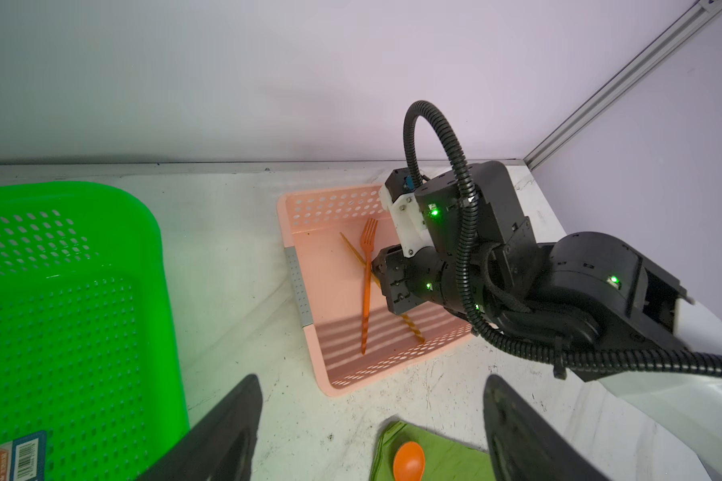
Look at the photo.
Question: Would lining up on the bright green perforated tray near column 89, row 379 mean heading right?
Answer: nope

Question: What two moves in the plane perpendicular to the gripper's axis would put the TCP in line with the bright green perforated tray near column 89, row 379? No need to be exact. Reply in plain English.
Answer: Go 26 centimetres left and 13 centimetres down.

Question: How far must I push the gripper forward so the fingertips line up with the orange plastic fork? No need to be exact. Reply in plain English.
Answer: 32 centimetres or so.

